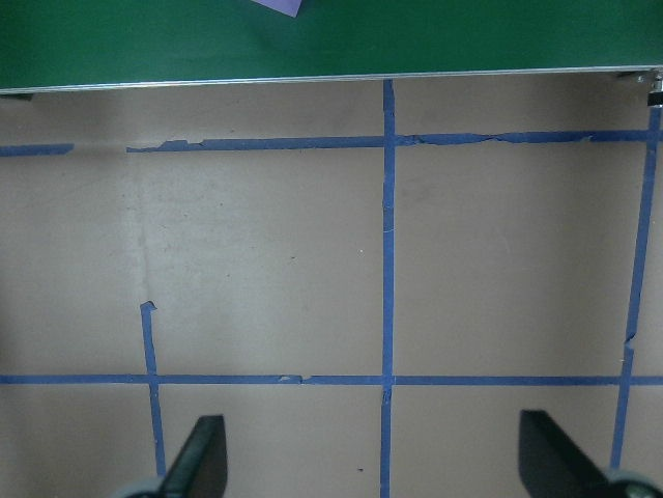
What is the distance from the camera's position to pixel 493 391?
1.608ft

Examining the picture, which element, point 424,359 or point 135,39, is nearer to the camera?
point 135,39

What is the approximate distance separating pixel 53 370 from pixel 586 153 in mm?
579

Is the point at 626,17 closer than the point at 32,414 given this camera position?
Yes

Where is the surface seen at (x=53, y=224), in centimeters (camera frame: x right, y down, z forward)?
(-28.2, -2.4, 47.7)

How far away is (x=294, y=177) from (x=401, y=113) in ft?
0.379

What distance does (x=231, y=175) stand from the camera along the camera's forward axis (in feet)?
1.506

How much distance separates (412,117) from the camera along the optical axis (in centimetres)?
44.1

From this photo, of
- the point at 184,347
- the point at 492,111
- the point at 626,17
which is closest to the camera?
the point at 626,17

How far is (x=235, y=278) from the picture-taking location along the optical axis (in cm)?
47.9

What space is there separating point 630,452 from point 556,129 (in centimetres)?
34.4

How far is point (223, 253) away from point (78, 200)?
0.151 metres

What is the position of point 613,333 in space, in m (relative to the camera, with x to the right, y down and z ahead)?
(0.275, 0.084, 0.472)

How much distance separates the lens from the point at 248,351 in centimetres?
49.4

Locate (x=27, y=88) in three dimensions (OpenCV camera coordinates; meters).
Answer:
(-0.247, -0.128, 0.383)

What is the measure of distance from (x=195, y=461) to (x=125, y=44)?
356 millimetres

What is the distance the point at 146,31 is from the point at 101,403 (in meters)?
0.379

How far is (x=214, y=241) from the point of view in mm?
473

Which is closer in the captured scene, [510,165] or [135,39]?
[135,39]

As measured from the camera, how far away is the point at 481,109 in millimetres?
436

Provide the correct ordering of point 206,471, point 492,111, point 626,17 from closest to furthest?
point 206,471 → point 626,17 → point 492,111

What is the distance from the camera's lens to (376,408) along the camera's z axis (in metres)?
0.500

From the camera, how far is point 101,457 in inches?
20.77
